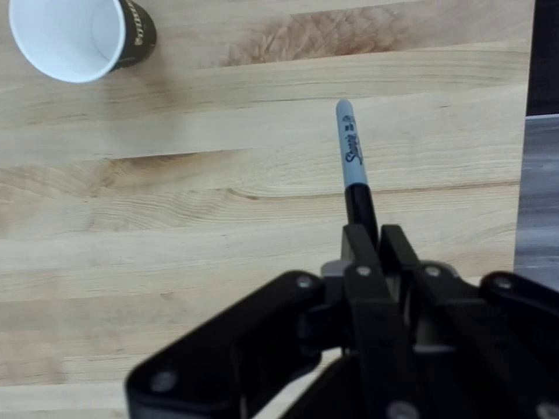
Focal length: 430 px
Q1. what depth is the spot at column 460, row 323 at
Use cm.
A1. It's roughly 9.4 cm from the lens.

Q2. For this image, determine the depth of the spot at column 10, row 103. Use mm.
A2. About 473 mm.

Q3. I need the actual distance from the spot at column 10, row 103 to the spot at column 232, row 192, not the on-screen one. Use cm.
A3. I get 25.5 cm.

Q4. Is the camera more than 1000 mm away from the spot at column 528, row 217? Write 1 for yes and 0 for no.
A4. 1

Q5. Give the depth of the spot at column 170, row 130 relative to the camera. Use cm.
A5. Maybe 46.6 cm.

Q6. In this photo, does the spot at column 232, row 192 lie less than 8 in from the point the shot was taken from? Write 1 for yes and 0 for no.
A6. 0

